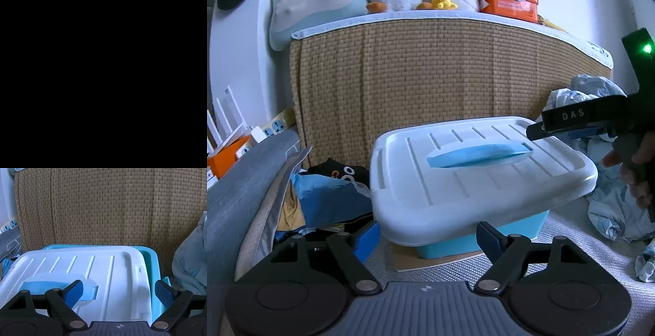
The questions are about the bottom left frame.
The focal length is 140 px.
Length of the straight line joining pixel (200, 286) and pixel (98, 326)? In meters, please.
0.309 metres
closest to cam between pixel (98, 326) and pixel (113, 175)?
Pixel (98, 326)
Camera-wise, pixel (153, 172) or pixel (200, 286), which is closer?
Pixel (200, 286)
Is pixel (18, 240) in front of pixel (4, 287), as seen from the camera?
No
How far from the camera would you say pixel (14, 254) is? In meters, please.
0.470 metres
